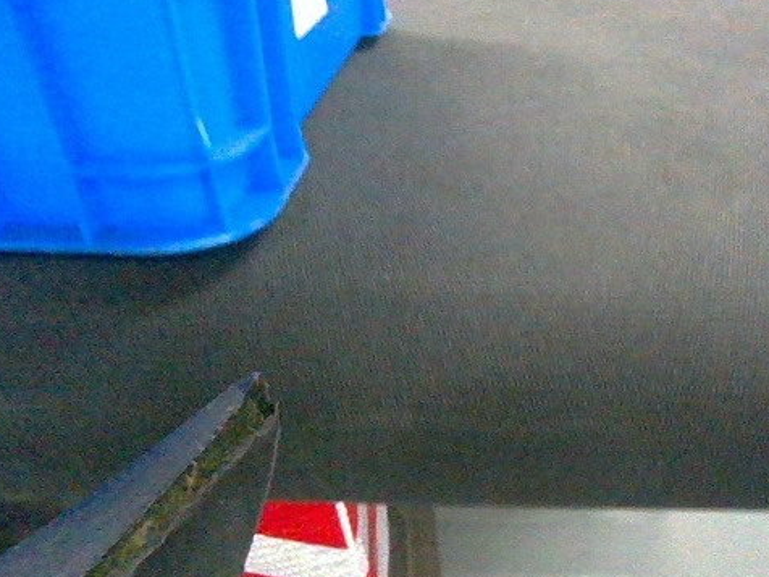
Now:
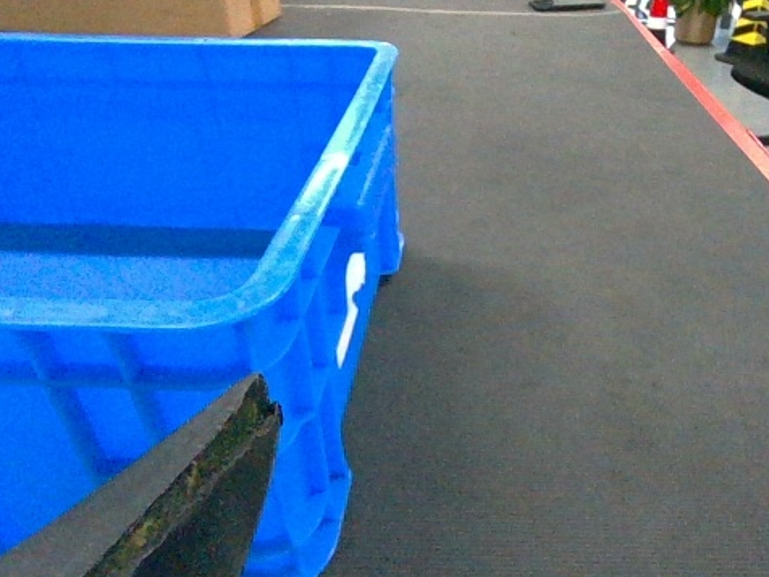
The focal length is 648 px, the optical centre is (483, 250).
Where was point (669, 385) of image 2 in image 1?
[727, 115]
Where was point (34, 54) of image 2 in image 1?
out of view
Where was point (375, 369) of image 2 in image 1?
[349, 98]
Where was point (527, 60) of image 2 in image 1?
out of view
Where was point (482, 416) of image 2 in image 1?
[486, 130]
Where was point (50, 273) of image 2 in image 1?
out of view
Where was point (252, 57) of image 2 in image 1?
out of view
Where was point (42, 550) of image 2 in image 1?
on the gripper
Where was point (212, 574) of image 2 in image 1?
on the gripper
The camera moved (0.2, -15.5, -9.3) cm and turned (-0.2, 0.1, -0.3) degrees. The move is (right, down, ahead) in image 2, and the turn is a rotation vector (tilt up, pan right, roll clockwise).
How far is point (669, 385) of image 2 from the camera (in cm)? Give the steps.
In image 1: (727, 115)
Lens distortion: small
With the camera's turn undone = (727, 115) rotated by (0.2, -0.1, 0.3) degrees = (727, 114)
Shift in y = 114 - 385 = -271 px
Pixels from centre = 114 - 250 = -136 px
Depth = (focal length * move down - pixels from centre * move ahead) / shift = (648 * (-15.5) - (-136) * (-9.3)) / (-271) = (-10044 - 1264.8) / (-271) = -11308.8 / (-271) = 41.7 cm
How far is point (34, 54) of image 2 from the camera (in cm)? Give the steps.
In image 1: out of view, so can't triangulate
Estimated depth: about 45.6 cm
